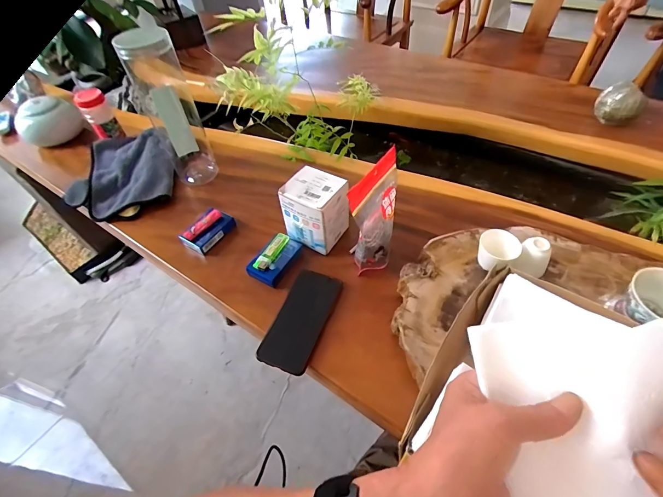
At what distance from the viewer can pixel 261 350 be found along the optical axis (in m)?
0.49

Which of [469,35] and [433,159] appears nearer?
[433,159]

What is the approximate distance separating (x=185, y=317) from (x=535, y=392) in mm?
1383

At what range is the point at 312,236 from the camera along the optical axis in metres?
0.59

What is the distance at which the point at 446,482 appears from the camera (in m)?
0.22

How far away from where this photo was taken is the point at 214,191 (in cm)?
81.0

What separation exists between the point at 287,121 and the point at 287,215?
0.34 metres

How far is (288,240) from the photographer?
0.61 meters

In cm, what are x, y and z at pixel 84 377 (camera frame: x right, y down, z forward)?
(-91.4, 47.7, 126.8)

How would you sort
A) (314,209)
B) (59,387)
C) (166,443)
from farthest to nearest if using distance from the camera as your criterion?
(59,387) > (166,443) > (314,209)

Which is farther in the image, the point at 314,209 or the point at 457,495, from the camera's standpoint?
the point at 314,209

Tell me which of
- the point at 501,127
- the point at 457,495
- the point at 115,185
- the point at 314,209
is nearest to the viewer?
the point at 457,495

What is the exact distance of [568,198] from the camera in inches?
30.85

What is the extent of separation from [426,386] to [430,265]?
225 mm

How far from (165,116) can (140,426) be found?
3.292 feet

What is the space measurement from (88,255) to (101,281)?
12.3cm

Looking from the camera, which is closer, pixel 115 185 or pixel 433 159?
pixel 115 185

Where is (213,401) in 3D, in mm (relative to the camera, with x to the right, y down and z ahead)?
(-401, 522, 1170)

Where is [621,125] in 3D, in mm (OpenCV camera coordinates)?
(673, -285, 794)

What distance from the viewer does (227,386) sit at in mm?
1206

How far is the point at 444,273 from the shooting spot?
1.687 feet

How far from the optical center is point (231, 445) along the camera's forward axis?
3.579ft

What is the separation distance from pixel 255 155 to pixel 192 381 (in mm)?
822
